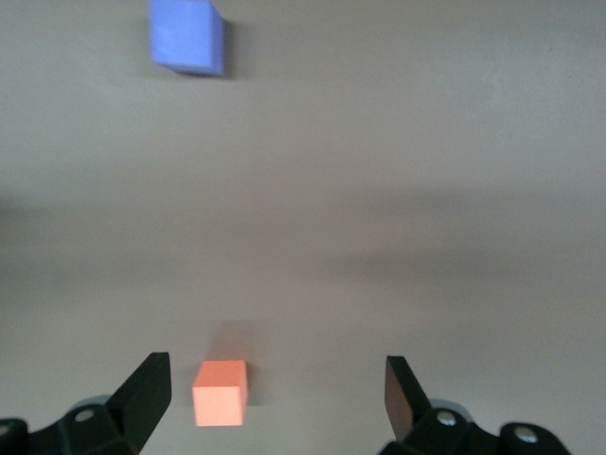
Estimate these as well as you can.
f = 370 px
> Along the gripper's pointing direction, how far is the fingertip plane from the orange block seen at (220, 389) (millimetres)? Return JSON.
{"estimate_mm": 298}
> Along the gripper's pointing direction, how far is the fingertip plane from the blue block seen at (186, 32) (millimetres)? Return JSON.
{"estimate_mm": 225}
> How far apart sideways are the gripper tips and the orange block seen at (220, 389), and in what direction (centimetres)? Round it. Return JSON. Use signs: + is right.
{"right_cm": -10}
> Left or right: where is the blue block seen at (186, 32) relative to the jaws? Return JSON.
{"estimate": "left"}
